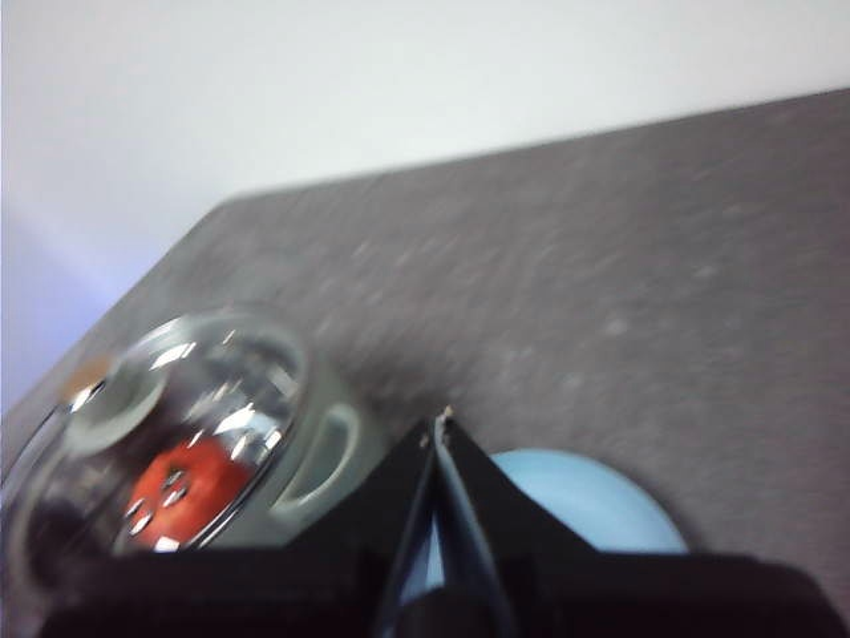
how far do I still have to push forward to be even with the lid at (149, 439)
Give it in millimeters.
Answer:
278 mm
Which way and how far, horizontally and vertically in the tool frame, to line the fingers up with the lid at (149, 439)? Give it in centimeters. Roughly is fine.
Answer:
Left: 22 cm / down: 18 cm
